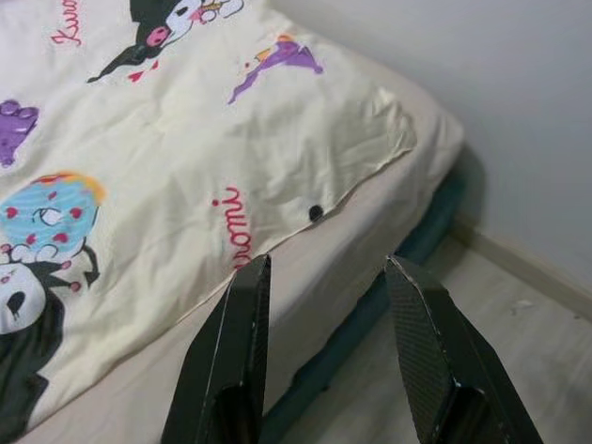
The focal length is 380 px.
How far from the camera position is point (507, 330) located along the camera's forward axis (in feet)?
2.46

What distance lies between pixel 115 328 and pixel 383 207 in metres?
0.33

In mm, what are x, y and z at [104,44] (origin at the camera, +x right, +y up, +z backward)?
(-298, 277, -601)

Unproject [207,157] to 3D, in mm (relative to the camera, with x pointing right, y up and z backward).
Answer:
(-100, 73, -436)

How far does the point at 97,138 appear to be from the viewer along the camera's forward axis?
1.665 ft

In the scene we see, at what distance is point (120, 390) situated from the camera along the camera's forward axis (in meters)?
0.40

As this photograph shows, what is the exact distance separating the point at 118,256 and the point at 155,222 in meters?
0.05

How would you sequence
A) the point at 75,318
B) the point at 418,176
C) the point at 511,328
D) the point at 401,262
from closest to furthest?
the point at 401,262, the point at 75,318, the point at 418,176, the point at 511,328

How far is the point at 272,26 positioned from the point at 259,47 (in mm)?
43

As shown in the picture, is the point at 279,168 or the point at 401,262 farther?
the point at 279,168

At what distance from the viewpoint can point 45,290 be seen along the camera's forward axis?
1.335 feet

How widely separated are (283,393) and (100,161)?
0.38 metres

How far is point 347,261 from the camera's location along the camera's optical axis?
47.0 cm

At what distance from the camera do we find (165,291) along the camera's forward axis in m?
0.41

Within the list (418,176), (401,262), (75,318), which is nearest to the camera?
(401,262)

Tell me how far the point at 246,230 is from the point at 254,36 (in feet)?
0.94

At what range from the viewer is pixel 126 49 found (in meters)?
0.59

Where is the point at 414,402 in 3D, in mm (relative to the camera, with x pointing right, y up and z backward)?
(27, -41, -87)

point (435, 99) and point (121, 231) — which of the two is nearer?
point (121, 231)

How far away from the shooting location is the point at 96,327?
40.6cm

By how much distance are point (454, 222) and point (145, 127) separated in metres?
0.62

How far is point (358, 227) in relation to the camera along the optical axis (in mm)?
467

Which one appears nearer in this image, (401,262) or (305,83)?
(401,262)
